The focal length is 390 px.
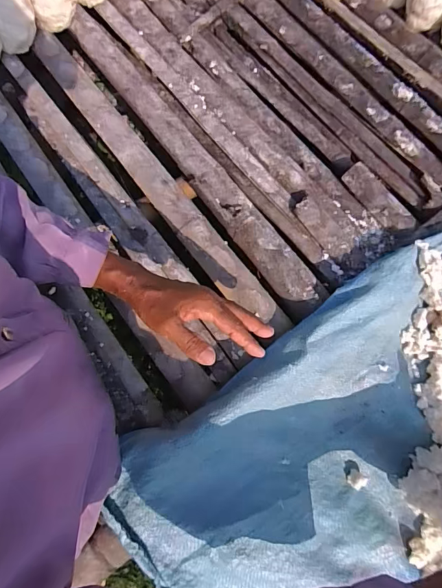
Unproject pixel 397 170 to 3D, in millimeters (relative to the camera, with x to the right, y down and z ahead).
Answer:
(289, -207, 683)

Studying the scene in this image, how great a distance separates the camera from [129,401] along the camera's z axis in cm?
50.3

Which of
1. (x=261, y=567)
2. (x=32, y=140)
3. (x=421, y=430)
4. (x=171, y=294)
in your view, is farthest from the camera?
(x=32, y=140)

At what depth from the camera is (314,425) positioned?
52.7cm

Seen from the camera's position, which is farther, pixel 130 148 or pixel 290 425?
pixel 130 148

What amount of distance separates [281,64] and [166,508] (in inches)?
29.68

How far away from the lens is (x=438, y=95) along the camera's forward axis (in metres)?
0.705

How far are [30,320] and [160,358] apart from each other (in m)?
0.257

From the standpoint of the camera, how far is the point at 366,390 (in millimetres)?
539

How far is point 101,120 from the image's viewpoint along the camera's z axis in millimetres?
640

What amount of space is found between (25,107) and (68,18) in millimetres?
183

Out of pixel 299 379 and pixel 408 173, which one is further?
pixel 408 173

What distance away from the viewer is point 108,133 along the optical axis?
0.638 m

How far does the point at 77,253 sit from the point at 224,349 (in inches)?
9.96

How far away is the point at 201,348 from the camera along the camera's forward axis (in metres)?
0.405

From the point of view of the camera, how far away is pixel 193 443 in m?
0.450

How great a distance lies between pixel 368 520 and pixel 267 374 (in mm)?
217

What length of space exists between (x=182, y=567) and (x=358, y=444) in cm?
26.6

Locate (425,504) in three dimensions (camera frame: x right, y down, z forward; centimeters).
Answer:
(23.5, 24.6, 49.0)

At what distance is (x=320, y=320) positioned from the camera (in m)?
0.534

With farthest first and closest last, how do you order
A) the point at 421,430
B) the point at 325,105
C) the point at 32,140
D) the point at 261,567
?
the point at 325,105 → the point at 32,140 → the point at 421,430 → the point at 261,567

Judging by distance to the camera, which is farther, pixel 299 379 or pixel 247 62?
pixel 247 62

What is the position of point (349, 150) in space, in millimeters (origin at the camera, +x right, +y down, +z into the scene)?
(218, -250, 703)
